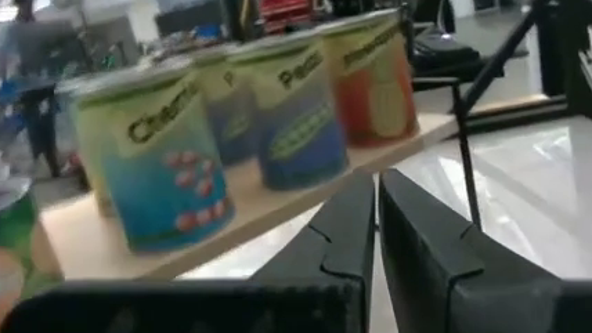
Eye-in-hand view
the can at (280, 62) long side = 9.8 centimeters
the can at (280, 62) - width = 5.4 centimeters
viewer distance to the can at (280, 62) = 27.9 centimeters
